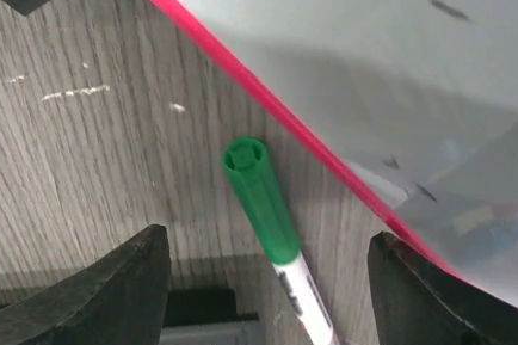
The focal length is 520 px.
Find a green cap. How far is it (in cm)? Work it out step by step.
Pixel: (247, 165)
Edges: (243, 208), (281, 193)
Size in pixels = √((281 - 243)² + (208 - 193)²) = 41 px
Physical size ≈ 1.1 cm
Distance from the camera = focal length · physical size / size in pixels = 520 · 1.1 / 41 = 14.0 cm
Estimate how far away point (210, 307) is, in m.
0.169
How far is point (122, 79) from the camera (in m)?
0.126
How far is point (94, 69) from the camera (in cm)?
12.4
